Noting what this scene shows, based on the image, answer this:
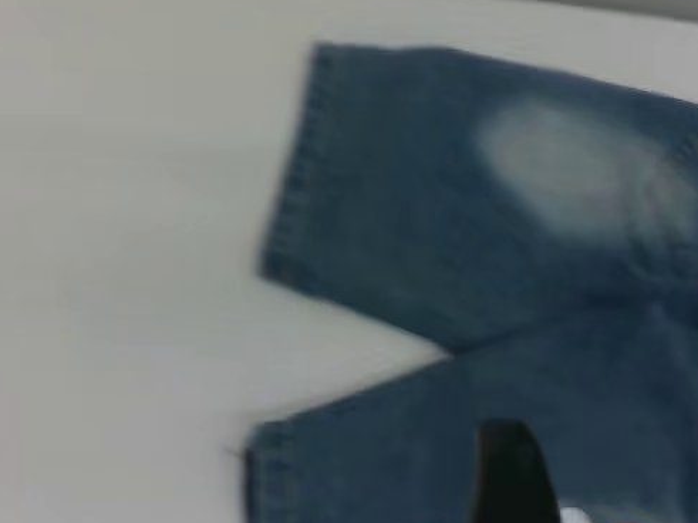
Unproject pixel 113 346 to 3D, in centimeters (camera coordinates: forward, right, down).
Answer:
(46.7, -12.6, 4.5)

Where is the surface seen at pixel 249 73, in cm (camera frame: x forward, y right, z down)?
(57.6, -6.5, -12.3)

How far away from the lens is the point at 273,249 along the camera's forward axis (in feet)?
1.682

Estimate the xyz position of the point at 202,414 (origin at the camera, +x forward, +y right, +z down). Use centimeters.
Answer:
(45.9, -7.7, 8.1)

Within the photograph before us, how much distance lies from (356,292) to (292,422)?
0.296 feet

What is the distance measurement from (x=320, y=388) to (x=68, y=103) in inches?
9.19

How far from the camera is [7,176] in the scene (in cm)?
50.4

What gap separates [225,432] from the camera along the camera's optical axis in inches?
17.95

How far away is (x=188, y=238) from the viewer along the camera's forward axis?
1.667 ft

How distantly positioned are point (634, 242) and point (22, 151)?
14.91 inches

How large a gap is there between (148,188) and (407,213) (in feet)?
0.512

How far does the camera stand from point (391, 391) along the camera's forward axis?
48.1 cm

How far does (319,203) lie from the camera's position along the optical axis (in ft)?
1.748

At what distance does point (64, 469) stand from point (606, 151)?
0.397 meters

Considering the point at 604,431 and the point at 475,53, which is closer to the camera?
the point at 604,431

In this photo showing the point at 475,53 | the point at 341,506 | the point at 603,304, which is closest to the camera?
the point at 341,506

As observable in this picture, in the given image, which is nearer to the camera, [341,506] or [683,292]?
[341,506]

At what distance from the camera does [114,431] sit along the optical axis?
44.5cm

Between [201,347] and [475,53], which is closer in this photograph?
[201,347]

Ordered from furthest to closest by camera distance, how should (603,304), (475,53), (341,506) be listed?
(475,53), (603,304), (341,506)

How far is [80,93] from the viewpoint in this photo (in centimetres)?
54.1

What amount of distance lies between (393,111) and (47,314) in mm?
252

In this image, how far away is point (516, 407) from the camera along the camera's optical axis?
479mm
